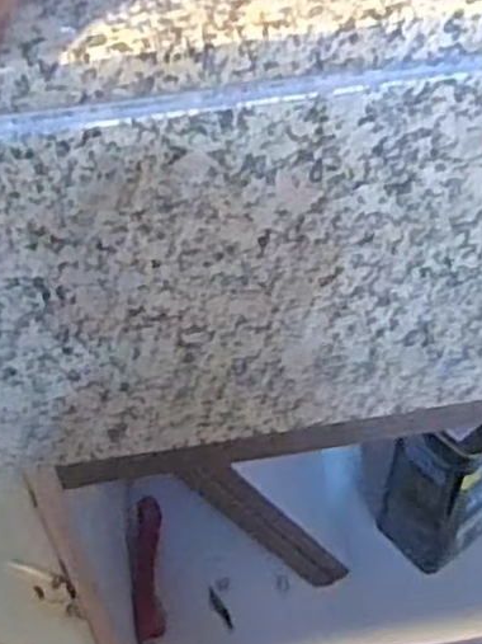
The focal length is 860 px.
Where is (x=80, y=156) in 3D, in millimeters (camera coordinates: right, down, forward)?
(-62, -63, 325)

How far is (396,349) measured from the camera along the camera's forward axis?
0.454 meters

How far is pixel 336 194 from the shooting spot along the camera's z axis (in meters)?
0.363

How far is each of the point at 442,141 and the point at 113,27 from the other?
14.0 centimetres

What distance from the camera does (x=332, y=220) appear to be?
37.3 centimetres

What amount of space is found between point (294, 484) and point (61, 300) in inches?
24.63

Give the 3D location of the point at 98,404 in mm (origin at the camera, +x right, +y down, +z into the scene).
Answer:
(-75, 43, 448)

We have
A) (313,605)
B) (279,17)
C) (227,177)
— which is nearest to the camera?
(279,17)

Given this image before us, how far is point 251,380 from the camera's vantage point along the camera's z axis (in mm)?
454

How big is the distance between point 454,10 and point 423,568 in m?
0.775

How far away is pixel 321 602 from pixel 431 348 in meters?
0.582

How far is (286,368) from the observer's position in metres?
0.451

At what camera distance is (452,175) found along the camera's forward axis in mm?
365

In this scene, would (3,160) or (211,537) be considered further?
(211,537)

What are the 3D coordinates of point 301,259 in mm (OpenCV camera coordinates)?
(27, -28, 389)

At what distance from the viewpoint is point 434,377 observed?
479 millimetres

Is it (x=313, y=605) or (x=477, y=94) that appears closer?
(x=477, y=94)

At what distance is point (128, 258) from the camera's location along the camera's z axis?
37.1 cm

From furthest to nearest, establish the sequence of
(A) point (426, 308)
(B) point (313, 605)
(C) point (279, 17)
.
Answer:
1. (B) point (313, 605)
2. (A) point (426, 308)
3. (C) point (279, 17)

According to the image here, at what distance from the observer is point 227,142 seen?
1.090 ft

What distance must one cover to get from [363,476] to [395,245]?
636 millimetres

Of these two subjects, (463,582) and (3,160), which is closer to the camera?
(3,160)

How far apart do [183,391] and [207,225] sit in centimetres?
12.0
